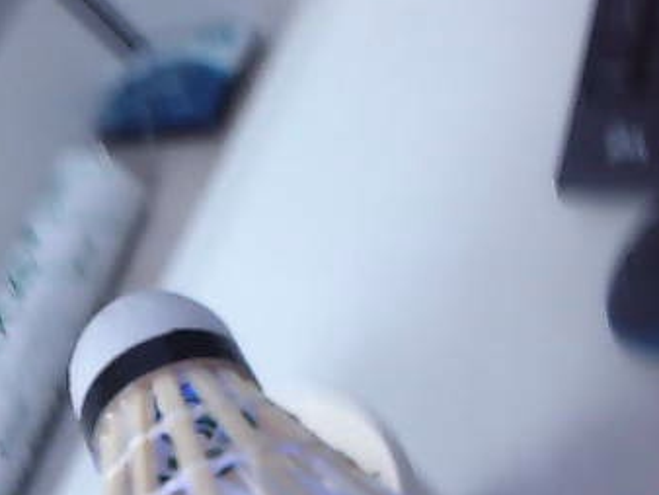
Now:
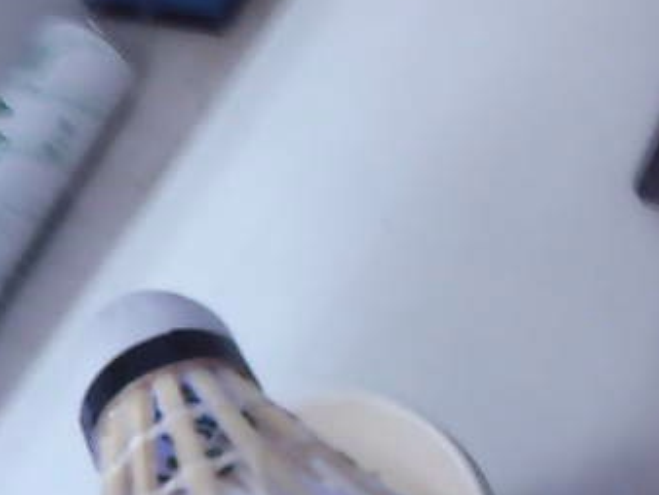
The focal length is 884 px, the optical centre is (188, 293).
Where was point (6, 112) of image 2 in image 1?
[36, 243]
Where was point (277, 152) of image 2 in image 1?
[263, 225]
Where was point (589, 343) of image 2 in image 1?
[542, 331]
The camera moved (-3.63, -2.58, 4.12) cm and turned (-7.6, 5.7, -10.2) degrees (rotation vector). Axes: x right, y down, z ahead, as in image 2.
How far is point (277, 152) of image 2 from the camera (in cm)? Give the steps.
Match in image 1: (263, 225)
Lens distortion: small
With the camera's turn undone = (263, 225) rotated by (7.6, -5.7, 10.2) degrees = (197, 113)
Disparity in x = 197 − 277 = -80 px
Pixels from centre = 197 − 188 = 9 px
Depth = (focal length × move right − pixels from centre × move ahead) ÷ disparity = (884 × (-3.63) − 9 × 4.12) ÷ (-80) = (-3208.92 − 37.08) ÷ (-80) = -3246 ÷ (-80) = 40.6 cm
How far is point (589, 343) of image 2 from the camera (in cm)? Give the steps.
Match in image 1: (542, 331)
Lens distortion: small
With the camera's turn undone = (542, 331) rotated by (7.6, -5.7, 10.2) degrees = (442, 267)
Disparity in x = 442 − 589 = -147 px
Pixels from centre = 442 − 188 = 254 px
Depth = (focal length × move right − pixels from centre × move ahead) ÷ disparity = (884 × (-3.63) − 254 × 4.12) ÷ (-147) = (-3208.92 − 1046.48) ÷ (-147) = -4255.4 ÷ (-147) = 28.9 cm
